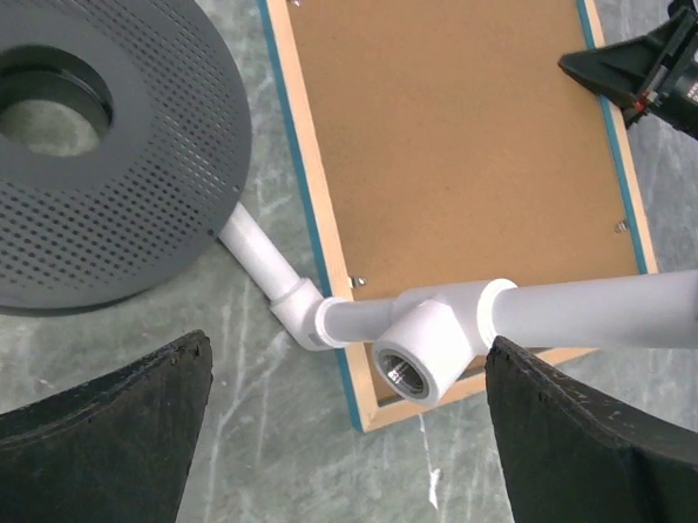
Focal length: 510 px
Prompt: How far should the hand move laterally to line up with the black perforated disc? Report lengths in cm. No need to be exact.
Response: left by 15

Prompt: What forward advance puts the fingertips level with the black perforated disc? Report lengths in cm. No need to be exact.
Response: 8

